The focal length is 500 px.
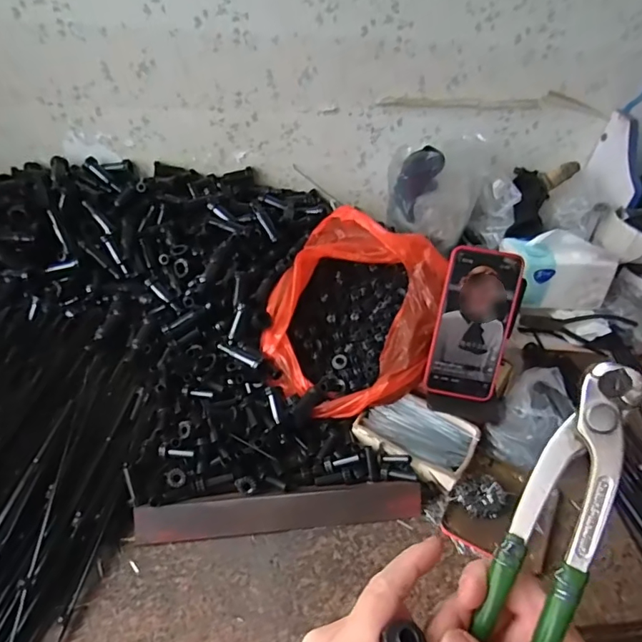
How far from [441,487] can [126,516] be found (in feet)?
1.076

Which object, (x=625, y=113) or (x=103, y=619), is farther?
(x=625, y=113)

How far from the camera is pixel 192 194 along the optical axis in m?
0.771

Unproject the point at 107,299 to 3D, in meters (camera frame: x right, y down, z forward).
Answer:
(-0.280, -0.025, 0.646)

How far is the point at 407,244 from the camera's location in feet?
1.990

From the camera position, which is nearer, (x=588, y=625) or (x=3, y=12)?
(x=588, y=625)

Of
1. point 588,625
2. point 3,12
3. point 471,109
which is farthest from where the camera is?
point 471,109

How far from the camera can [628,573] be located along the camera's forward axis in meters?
0.476

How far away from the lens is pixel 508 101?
81.0 centimetres

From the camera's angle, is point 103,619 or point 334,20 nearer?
point 103,619

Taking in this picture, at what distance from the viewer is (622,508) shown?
0.531m

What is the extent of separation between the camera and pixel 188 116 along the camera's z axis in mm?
755

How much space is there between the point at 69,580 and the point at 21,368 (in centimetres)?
23.1

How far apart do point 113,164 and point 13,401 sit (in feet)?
1.404

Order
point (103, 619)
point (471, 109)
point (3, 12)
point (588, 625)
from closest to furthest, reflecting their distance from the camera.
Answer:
point (103, 619)
point (588, 625)
point (3, 12)
point (471, 109)

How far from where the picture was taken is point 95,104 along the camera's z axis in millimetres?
730

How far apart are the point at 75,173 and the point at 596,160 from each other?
2.707 feet

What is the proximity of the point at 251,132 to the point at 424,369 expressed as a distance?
1.508 ft

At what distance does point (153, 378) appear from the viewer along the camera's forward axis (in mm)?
555

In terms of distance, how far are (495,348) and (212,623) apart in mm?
399

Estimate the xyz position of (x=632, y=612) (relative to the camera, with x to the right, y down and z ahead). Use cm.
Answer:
(29.2, 27.6, 44.9)

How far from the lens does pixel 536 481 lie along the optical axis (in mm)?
238

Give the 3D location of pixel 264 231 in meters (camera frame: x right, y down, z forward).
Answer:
(-0.081, -0.122, 0.713)
